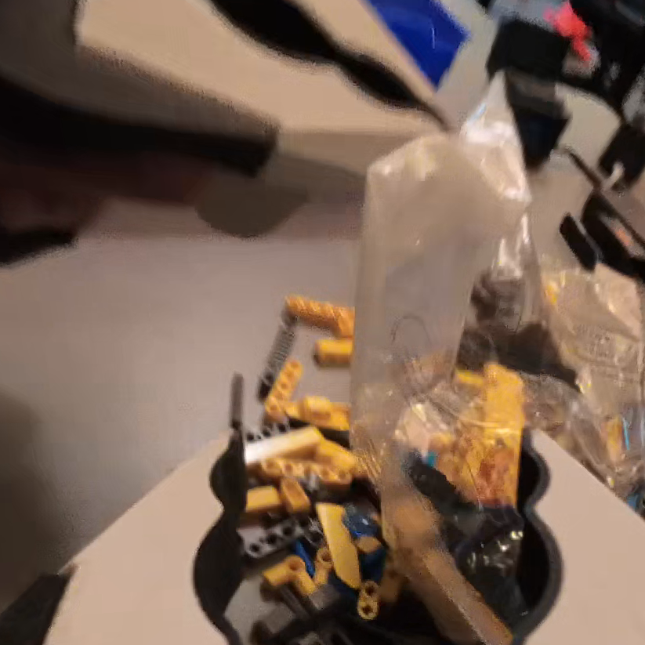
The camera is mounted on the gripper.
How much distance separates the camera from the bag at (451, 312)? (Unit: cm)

17.1 centimetres.

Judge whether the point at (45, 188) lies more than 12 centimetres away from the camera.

Yep.

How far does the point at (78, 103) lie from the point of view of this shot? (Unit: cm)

13.8 centimetres.

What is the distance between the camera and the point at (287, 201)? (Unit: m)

0.190 metres.

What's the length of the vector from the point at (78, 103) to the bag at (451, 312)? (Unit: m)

0.092 metres.

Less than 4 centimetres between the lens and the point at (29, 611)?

Nope.

